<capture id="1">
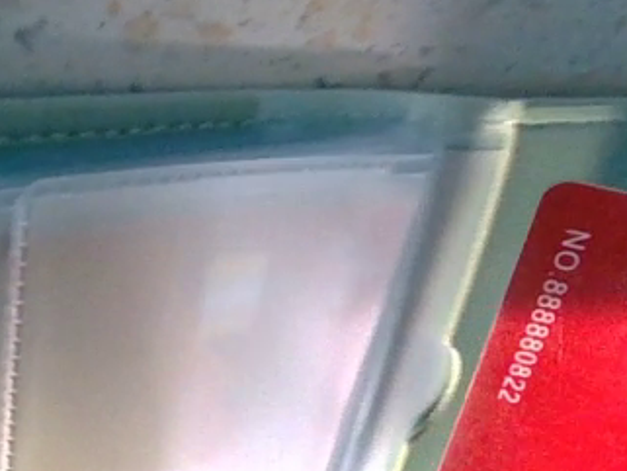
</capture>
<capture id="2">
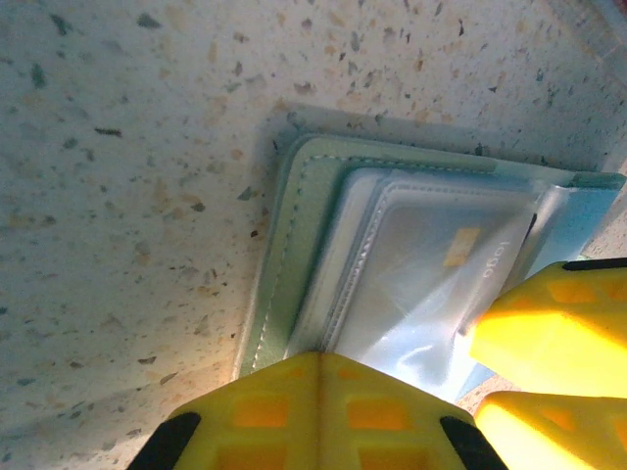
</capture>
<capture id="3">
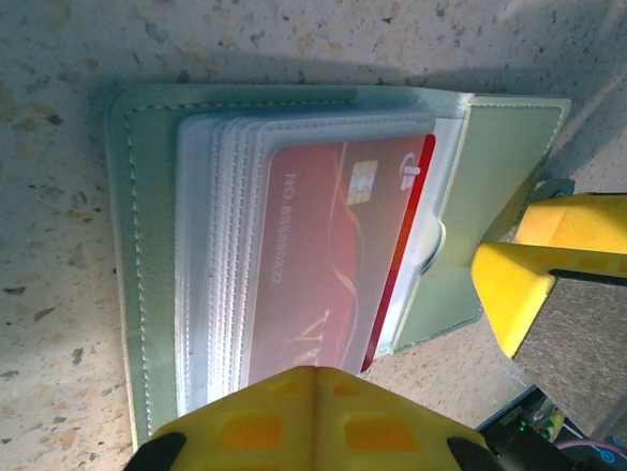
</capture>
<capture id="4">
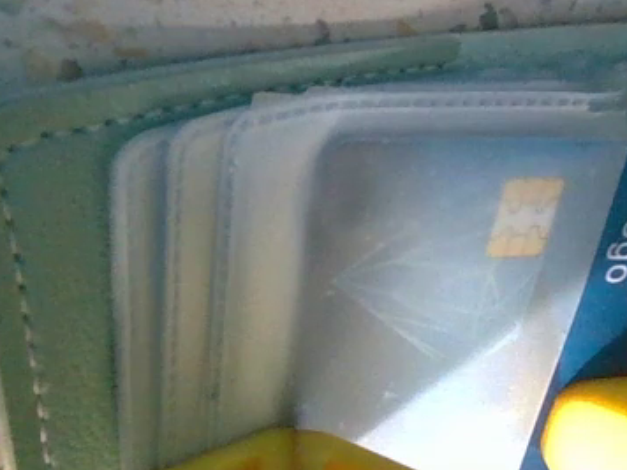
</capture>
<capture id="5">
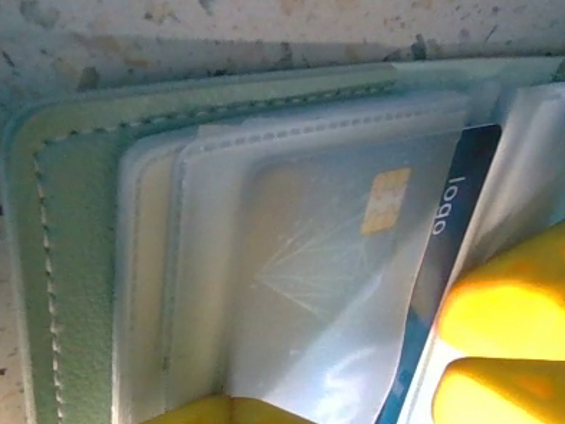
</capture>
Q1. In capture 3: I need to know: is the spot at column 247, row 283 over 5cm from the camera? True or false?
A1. true

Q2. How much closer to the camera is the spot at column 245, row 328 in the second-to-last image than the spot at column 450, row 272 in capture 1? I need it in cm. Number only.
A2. 4.3

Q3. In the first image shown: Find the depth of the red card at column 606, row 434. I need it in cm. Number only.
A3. 10.8

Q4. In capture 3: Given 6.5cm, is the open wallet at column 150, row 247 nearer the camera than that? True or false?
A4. false

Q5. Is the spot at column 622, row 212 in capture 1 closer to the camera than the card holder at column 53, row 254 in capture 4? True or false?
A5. false

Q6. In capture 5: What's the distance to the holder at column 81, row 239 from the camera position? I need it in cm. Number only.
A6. 6.7

